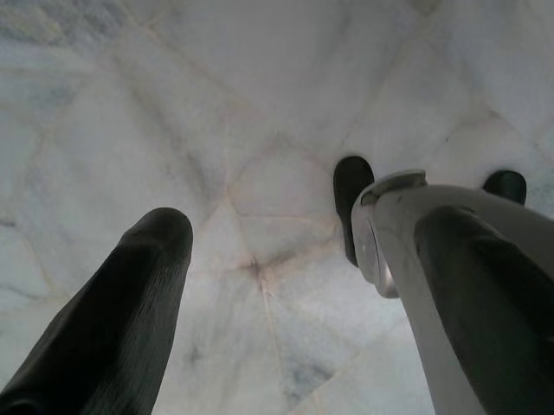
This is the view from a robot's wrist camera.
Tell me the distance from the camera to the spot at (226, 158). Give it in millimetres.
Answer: 581 mm
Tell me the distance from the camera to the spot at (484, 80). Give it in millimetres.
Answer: 552 mm
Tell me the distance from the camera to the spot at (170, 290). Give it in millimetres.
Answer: 82 mm
